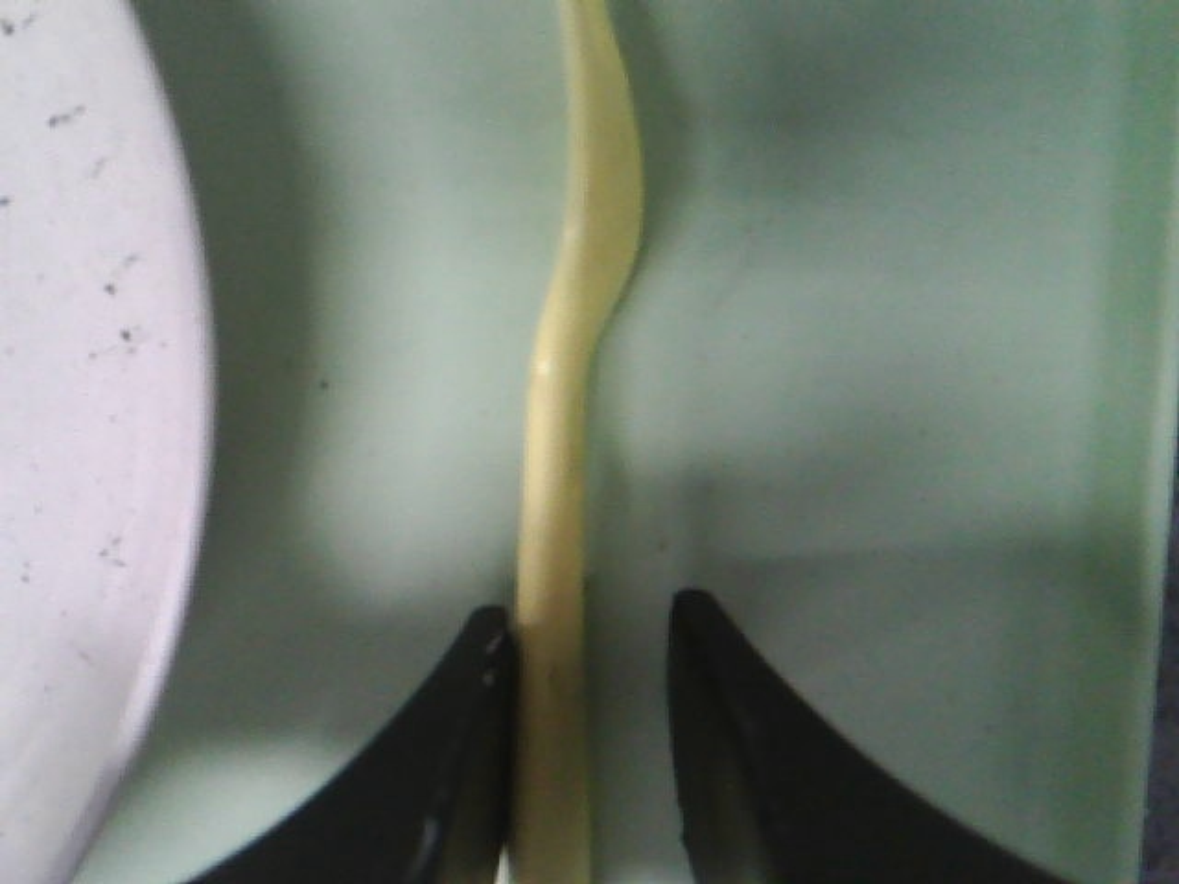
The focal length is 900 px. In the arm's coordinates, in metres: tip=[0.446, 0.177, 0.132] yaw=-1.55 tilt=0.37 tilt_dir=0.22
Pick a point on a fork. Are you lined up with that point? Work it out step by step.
Fork: at (559, 461)
Going straight down, the gripper lands at: (608, 664)
Offset right in the image ≈ -0.005 m
Offset up in the image ≈ 0.027 m
Image right, in the arm's axes = (cos(yaw), sin(yaw)) = (cos(-1.55), sin(-1.55)) = (0.021, -1.000)
Image up, in the arm's axes = (-sin(yaw), cos(yaw)) = (1.000, 0.021)
Move = offset right × image right + offset up × image up = -0.005 × (0.021, -1.000) + 0.027 × (1.000, 0.021) = (0.027, 0.006) m
New position = tip + move = (0.446, 0.177) + (0.027, 0.006) = (0.473, 0.183) m
Distance to move = √(0.027² + 0.006²) = 0.028 m
Lined up (within 0.02 m)? 0.028 ≥ 0.02, so no
